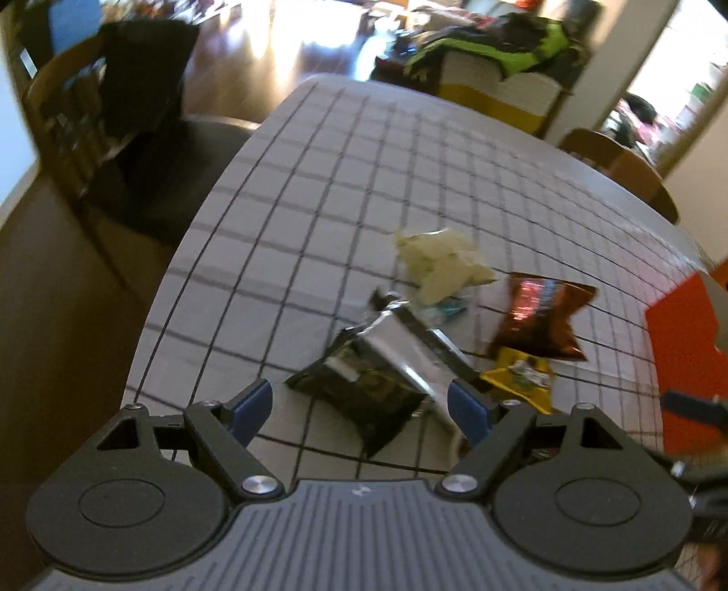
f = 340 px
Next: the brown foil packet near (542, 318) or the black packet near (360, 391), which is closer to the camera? the black packet
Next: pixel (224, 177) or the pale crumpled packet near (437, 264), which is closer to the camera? the pale crumpled packet near (437, 264)
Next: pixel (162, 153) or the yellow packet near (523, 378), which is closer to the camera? the yellow packet near (523, 378)
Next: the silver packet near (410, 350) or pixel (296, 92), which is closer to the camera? the silver packet near (410, 350)
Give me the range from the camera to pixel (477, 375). roughly 225 mm
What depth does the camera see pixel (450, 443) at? roughly 220 mm
